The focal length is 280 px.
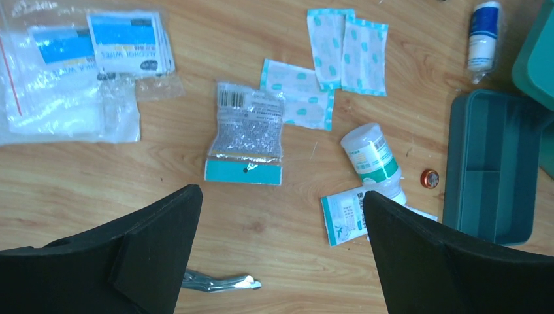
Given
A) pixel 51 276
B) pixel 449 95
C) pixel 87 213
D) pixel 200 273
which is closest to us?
pixel 51 276

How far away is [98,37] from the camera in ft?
0.73

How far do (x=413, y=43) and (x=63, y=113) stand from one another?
0.39 m

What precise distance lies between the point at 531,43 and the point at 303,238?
0.34 m

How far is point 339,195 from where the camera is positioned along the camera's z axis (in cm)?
33.3

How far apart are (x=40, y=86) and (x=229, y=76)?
0.15 metres

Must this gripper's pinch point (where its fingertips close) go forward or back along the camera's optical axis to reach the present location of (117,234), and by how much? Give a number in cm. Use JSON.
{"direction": "back", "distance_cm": 6.7}

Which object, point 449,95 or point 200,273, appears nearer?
point 200,273

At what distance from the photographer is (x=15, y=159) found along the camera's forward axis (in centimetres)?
23.0

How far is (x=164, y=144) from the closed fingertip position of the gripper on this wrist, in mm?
166

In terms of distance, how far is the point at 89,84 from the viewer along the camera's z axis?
0.23 metres

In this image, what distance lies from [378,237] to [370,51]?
27.3 cm

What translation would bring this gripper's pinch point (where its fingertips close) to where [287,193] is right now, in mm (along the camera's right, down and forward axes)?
(7, 19, 164)

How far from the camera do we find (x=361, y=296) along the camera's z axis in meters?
0.36

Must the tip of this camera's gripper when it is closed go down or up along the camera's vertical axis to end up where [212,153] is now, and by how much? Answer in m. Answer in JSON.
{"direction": "up", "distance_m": 0.025}

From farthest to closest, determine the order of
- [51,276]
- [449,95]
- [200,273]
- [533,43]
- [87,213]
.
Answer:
1. [449,95]
2. [533,43]
3. [200,273]
4. [87,213]
5. [51,276]

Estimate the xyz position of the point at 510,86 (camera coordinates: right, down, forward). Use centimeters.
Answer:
(34.7, -11.2, 42.3)

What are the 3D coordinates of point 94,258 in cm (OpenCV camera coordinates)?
(-4.5, 2.3, 6.7)

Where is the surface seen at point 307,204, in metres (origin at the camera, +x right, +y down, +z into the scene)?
(0.029, 0.051, 0.322)

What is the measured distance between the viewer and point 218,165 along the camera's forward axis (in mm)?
278

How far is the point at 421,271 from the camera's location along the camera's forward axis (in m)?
0.09

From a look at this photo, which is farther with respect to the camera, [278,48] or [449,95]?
[449,95]

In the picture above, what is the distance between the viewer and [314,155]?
1.053 ft

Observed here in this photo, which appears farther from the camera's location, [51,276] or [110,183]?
[110,183]

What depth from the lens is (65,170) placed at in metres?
0.24

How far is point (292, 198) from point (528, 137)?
390mm

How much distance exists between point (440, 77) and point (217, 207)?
0.33m
